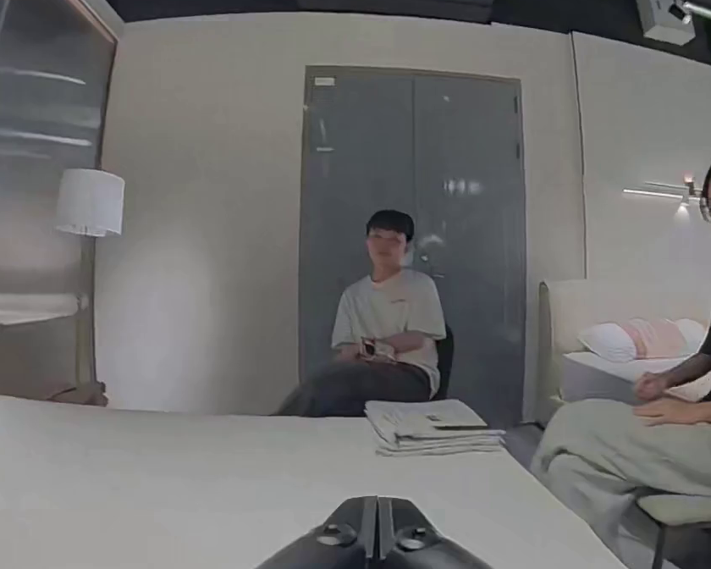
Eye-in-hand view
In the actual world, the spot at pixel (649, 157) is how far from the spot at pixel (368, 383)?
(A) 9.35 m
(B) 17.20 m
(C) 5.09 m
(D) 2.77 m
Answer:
(D) 2.77 m
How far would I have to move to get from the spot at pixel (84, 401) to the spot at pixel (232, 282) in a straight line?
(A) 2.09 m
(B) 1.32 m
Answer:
(B) 1.32 m
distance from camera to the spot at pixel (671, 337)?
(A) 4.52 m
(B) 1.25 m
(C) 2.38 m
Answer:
(C) 2.38 m
